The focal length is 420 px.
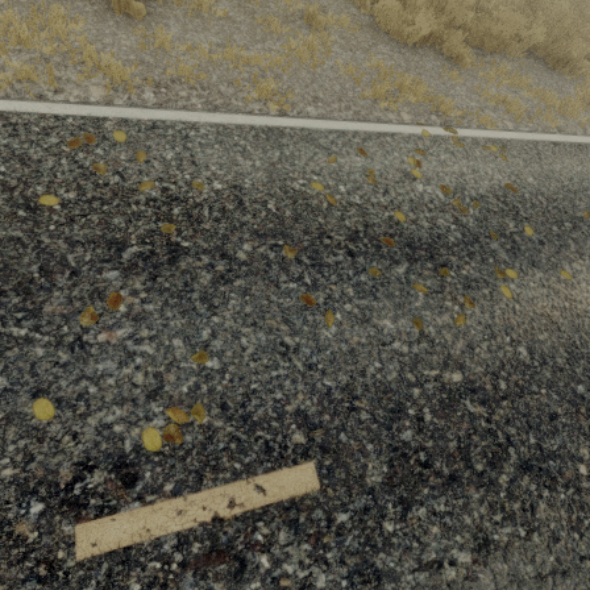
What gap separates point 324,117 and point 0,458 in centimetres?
472

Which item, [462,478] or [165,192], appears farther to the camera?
[165,192]

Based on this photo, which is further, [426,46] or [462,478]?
[426,46]

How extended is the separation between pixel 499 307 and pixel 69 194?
4.14 metres

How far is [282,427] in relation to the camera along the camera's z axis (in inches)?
120

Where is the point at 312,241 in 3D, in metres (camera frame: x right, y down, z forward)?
(0.16, -0.51, 3.97)

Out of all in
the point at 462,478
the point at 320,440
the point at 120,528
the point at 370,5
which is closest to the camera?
the point at 120,528

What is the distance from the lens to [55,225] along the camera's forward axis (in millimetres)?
3196

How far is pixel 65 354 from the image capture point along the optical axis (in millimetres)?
2770

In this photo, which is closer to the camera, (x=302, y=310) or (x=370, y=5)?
(x=302, y=310)

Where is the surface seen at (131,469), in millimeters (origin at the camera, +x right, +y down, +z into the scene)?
(-1016, 1068, 2602)

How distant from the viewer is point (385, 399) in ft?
11.2

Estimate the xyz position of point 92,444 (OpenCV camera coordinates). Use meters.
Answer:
(-1.25, 0.92, 2.59)

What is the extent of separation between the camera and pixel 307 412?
10.3 feet

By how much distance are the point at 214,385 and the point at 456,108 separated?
18.1 feet

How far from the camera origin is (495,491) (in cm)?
338

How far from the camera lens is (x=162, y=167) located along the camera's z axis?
384 centimetres

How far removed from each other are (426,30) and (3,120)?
20.5 feet

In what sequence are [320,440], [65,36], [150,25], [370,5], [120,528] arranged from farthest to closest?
[370,5] → [150,25] → [65,36] → [320,440] → [120,528]

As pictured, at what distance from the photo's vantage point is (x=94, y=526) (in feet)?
7.91

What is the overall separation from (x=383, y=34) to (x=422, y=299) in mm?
5218

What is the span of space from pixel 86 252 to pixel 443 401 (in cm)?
310

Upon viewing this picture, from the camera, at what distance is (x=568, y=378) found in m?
4.17
